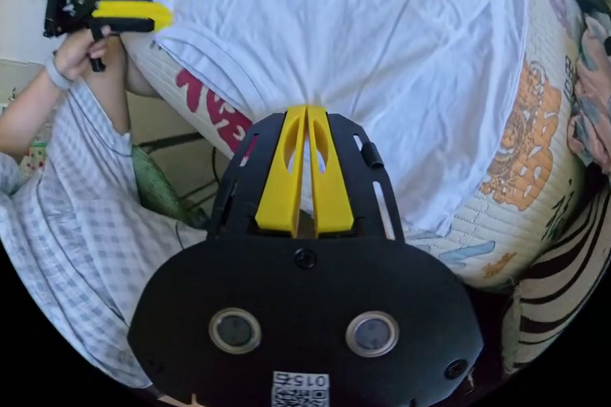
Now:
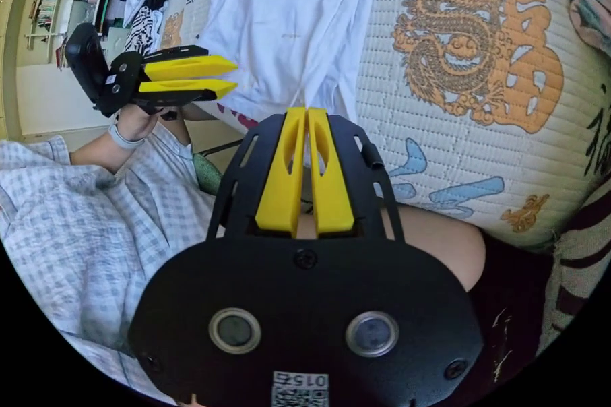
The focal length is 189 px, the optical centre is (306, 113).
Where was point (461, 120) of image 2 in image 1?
[486, 197]
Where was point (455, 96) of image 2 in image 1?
[489, 178]
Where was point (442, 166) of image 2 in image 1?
[461, 233]
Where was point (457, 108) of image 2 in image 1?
[487, 187]
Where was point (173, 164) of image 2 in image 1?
[105, 163]
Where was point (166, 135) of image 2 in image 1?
[99, 114]
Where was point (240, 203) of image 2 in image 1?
on the gripper
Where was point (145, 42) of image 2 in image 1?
out of view
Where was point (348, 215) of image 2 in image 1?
on the gripper
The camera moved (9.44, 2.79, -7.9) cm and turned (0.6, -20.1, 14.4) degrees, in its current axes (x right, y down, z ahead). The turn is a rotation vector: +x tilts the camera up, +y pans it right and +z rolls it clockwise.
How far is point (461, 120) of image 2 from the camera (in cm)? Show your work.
Match in image 1: (486, 197)
Lens distortion: too large to triangulate
Depth by eye: about 13.1 cm
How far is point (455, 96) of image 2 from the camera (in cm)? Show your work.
Match in image 1: (489, 178)
Lens distortion: too large to triangulate
Depth by eye: about 13.3 cm
